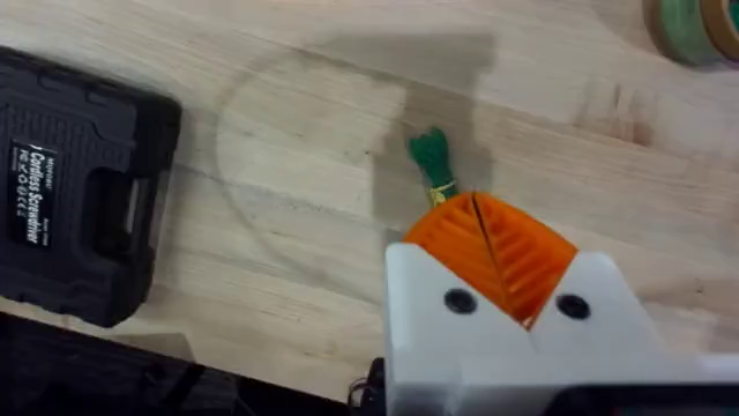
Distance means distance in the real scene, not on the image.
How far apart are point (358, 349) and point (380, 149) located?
0.683ft

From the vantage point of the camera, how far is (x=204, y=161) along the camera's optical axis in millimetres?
417

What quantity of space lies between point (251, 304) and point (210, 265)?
0.191 feet

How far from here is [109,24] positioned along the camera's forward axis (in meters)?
0.404

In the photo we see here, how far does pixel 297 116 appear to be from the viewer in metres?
0.406

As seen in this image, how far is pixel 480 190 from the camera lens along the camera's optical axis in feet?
1.343

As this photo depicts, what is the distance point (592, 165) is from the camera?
40.0 centimetres

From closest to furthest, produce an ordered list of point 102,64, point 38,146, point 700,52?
point 700,52 < point 38,146 < point 102,64

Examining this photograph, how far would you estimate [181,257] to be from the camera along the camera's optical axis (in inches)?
17.09

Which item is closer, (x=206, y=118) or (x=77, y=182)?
(x=77, y=182)

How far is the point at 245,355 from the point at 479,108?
1.142 ft

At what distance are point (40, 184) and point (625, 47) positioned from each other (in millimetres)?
532

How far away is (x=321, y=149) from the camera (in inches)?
16.14

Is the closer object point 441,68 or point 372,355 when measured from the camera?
point 441,68

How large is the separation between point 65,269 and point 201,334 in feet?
0.466

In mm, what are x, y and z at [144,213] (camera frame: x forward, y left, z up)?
(380, 200, -1)

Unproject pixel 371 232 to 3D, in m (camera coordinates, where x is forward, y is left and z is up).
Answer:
(0.420, -0.005, -0.021)

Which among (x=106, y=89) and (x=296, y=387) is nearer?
(x=106, y=89)

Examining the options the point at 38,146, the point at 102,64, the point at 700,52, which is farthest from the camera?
the point at 102,64

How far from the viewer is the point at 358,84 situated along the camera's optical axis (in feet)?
1.311

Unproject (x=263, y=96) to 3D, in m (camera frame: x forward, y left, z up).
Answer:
(0.406, 0.099, 0.112)

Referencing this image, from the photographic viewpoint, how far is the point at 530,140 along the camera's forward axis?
40.0cm

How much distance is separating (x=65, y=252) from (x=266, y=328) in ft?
0.641
